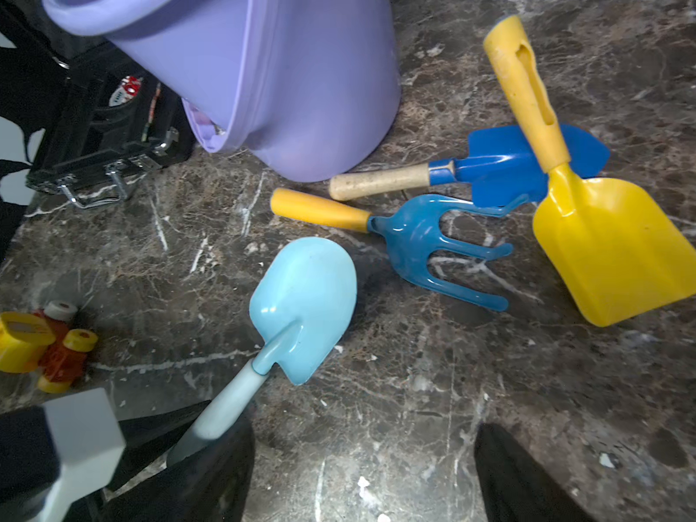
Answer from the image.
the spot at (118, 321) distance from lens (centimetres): 34.9
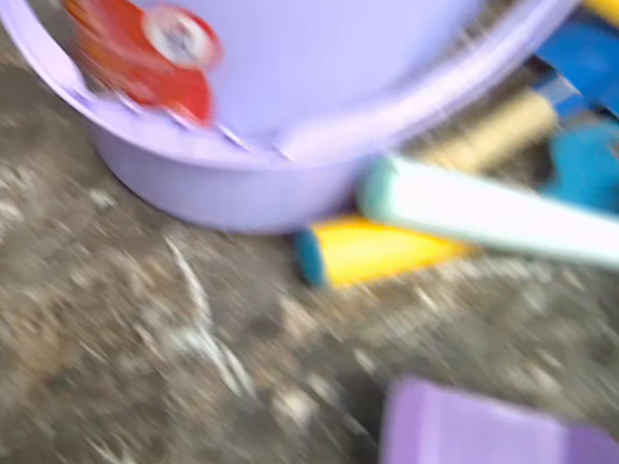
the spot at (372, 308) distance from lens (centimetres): 29.3
